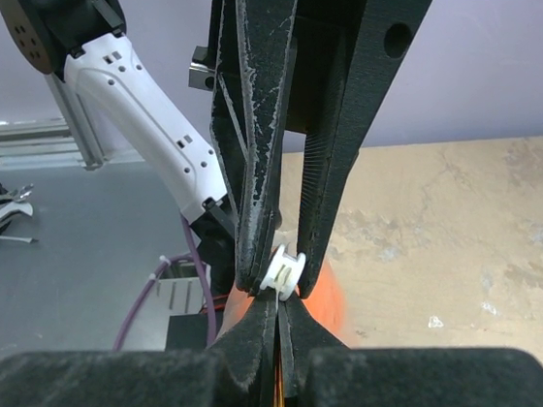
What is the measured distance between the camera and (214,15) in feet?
0.527

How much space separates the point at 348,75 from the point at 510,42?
65.0cm

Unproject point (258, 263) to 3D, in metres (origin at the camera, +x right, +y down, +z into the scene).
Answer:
(-0.004, 0.018, 0.123)

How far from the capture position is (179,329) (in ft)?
1.600

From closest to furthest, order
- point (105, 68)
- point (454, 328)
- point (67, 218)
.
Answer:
point (105, 68) → point (454, 328) → point (67, 218)

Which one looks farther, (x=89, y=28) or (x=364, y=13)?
(x=89, y=28)

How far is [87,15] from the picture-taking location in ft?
1.338

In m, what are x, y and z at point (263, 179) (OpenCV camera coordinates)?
(-0.002, -0.007, 0.120)

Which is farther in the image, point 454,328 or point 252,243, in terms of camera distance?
point 454,328

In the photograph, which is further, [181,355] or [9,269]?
[9,269]

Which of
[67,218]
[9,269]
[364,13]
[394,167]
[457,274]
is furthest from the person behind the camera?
[394,167]

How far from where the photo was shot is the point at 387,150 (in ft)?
2.339

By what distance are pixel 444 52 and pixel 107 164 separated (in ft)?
1.894

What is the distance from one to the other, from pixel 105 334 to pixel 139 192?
0.247m

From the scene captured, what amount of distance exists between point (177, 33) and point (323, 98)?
559 millimetres

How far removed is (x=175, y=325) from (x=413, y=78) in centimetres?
51.5

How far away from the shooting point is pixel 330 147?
0.123 meters

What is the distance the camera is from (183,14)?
0.601 metres

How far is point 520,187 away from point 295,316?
643mm

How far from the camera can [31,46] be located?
0.407 m

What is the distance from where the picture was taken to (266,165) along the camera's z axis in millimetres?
120

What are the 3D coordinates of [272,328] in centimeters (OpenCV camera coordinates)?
(0.0, 2.8, 9.5)

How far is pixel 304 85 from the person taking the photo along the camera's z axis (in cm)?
13.6
